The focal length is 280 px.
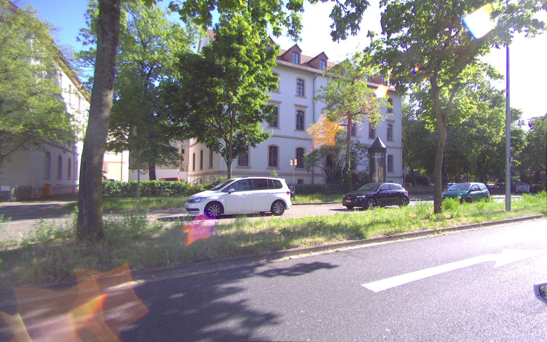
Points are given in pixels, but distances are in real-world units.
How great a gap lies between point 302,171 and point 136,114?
20348mm

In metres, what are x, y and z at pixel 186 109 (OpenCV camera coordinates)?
(-5.60, -3.86, 17.62)

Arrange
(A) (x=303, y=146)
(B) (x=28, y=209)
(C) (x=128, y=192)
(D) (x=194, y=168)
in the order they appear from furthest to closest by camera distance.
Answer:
(D) (x=194, y=168) → (A) (x=303, y=146) → (C) (x=128, y=192) → (B) (x=28, y=209)

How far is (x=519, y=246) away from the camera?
6198 mm

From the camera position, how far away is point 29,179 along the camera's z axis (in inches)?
839

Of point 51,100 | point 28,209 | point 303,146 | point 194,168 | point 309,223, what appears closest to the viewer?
point 309,223

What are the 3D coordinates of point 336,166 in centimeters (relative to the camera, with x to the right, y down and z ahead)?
(611, -61, 2817)

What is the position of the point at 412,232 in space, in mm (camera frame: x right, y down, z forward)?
(3513, 1474, 7178)

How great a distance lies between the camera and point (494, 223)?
9196 millimetres

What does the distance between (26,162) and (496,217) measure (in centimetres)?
2849

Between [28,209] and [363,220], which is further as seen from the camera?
[28,209]

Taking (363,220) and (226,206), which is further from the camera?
(226,206)

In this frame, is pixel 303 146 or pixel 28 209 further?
pixel 303 146

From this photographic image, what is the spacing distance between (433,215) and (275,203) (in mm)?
5851

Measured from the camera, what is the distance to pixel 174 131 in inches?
721

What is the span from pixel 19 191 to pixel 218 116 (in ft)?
47.9

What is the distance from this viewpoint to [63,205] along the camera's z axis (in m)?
14.9

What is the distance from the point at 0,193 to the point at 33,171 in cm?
259

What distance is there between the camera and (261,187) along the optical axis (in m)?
11.6

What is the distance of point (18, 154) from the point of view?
2034cm

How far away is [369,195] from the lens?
48.1 ft

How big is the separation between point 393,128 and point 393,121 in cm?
93

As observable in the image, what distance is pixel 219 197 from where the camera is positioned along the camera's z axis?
10.7m
